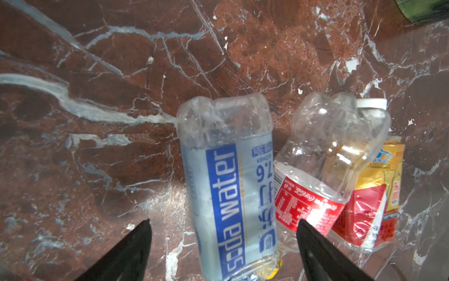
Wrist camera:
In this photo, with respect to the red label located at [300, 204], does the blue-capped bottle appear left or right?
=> left
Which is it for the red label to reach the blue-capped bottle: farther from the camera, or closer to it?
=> closer
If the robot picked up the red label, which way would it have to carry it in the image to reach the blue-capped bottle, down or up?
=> up
